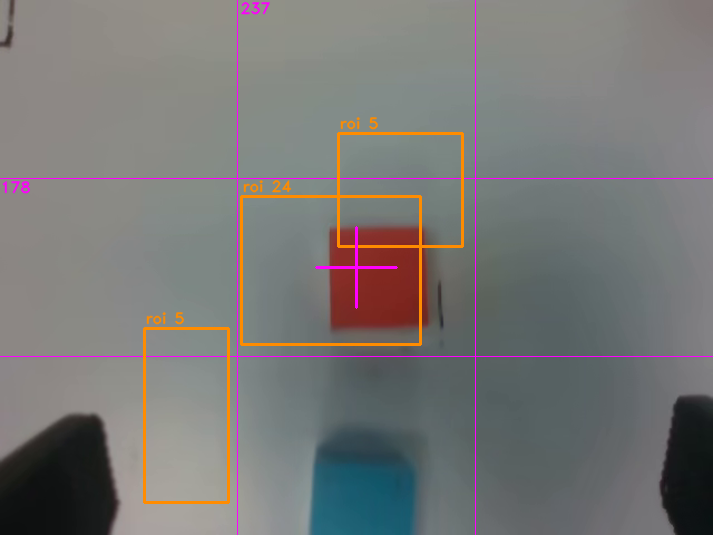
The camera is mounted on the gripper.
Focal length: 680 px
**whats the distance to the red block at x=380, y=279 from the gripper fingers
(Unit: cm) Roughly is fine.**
15 centimeters.

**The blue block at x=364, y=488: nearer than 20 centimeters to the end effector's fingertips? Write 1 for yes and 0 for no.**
1

